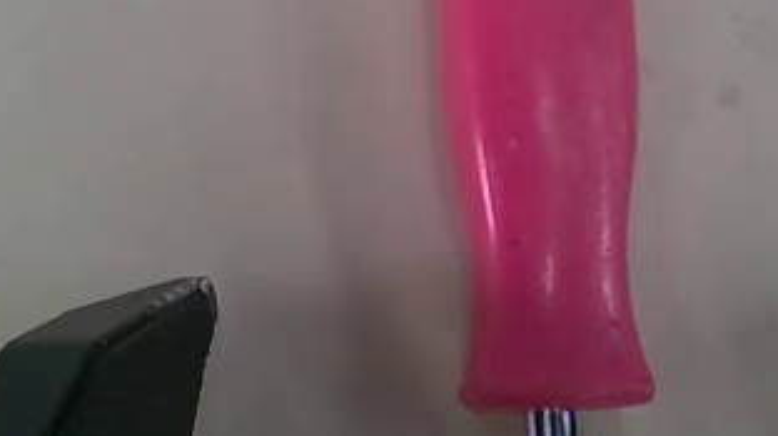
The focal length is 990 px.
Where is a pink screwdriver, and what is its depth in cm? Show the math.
Location: (537, 11)
Edges: (467, 220), (626, 212)
Span in the image = √((626 − 467)² + (220 − 212)²) = 159 px
Actual span ≈ 1.7 cm
Distance = focal length × actual span ÷ span in the image = 990 × 1.7 ÷ 159 = 10.6 cm
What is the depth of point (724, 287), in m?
0.109
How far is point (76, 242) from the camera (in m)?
0.107
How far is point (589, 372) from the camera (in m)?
0.099
